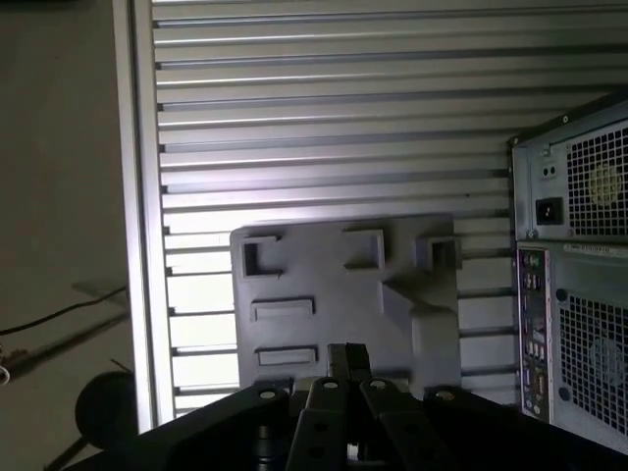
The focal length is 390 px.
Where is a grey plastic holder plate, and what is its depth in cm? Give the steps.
Position in the image: (371, 284)
Opposite edges: (236, 317), (457, 303)
Span in pixels = √((457 - 236)² + (317 - 303)²) = 221 px
True span ≈ 21.4 cm
Depth = focal length × true span / span in pixels = 390 × 21.4 / 221 = 37.8 cm
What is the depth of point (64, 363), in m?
1.187
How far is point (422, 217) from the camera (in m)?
0.376
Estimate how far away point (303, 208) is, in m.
0.377
